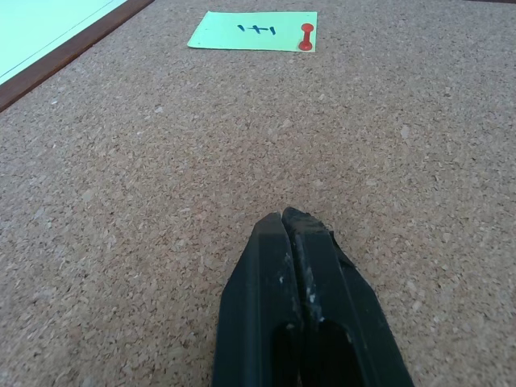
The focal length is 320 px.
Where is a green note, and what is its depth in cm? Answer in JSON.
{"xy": [275, 31], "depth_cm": 19.2}
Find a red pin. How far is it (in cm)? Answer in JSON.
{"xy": [305, 46], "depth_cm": 17.9}
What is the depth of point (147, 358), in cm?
8.4
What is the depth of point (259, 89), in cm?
15.5
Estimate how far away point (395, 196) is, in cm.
11.1
